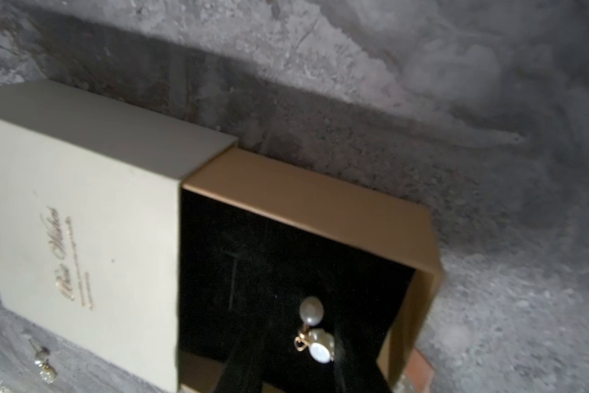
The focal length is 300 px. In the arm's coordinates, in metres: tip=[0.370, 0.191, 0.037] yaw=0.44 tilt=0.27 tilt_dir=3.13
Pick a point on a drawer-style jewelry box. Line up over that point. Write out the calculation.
Drawer-style jewelry box: at (73, 203)
Going straight down, the gripper lands at: (308, 321)
Offset right in the image ≈ -0.075 m
Offset up in the image ≈ 0.035 m
Image right, in the arm's axes = (cos(yaw), sin(yaw)) = (cos(0.44), sin(0.44)) = (0.905, 0.426)
Image up, in the arm's axes = (-sin(yaw), cos(yaw)) = (-0.426, 0.905)
Move = offset right · image right + offset up · image up = -0.075 · (0.905, 0.426) + 0.035 · (-0.426, 0.905) = (-0.083, 0.000) m
Target = tip + move = (0.370, 0.191) + (-0.083, 0.000) = (0.287, 0.191) m
Distance to move = √((-0.083)² + 0.000²) = 0.083 m
Already lined up (within 0.02 m)? 0.083 ≥ 0.02, so no
